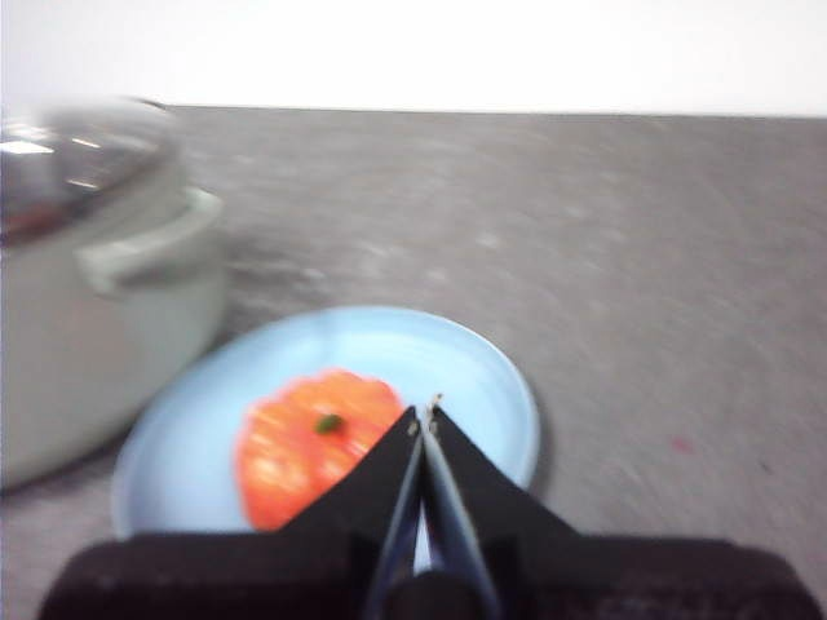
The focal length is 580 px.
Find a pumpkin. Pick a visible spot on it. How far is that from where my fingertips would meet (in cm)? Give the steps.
Where the fingertips would meet: at (423, 420), depth ~ 13.4 cm
Pumpkin: at (304, 446), depth ~ 24.0 cm
Forward = object depth - fingertip depth = 24.0 - 13.4 = 10.6 cm
Right of the fingertips ~ -4.9 cm
Down from the fingertips ~ 3.1 cm
Total distance = sqrt(forward**2 + right**2 + down**2) = sqrt(10.6**2 + (-4.9)**2 + 3.1**2) = 12.1 cm
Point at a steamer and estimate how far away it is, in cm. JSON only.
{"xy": [91, 286], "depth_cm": 26.8}
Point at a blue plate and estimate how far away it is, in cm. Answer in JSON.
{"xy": [195, 446], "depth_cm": 31.0}
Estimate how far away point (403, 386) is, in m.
0.341
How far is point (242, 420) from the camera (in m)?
0.328
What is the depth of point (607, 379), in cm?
33.5
